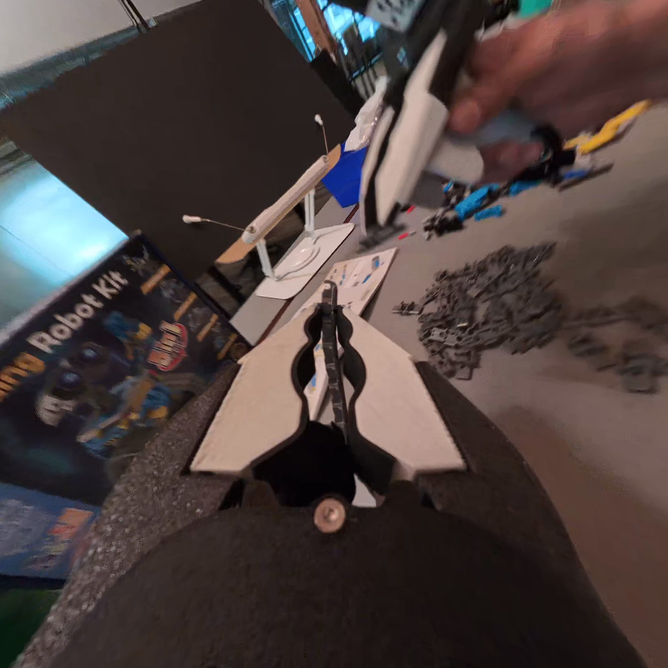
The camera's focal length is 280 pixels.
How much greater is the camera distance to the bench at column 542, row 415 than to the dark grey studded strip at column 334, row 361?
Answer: around 47 mm
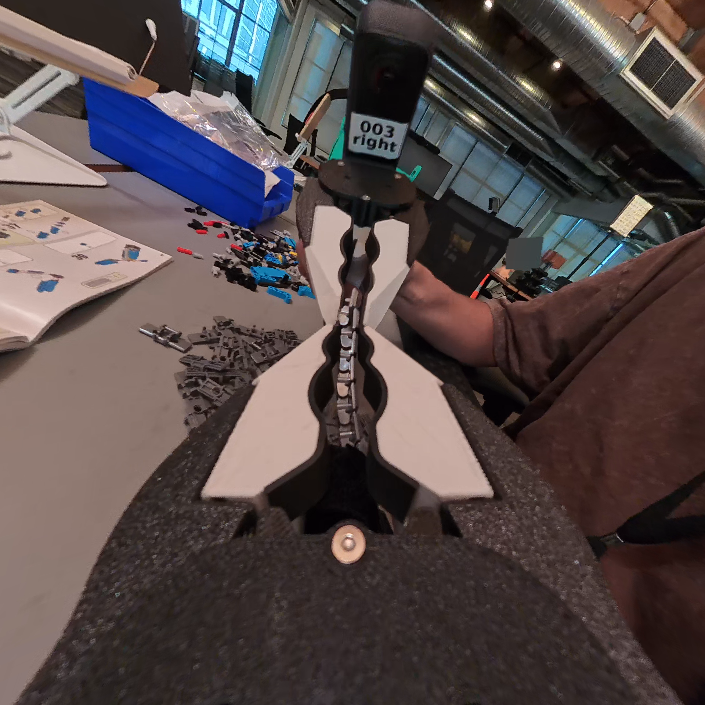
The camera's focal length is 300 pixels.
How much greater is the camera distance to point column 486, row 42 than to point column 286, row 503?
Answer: around 3797 mm
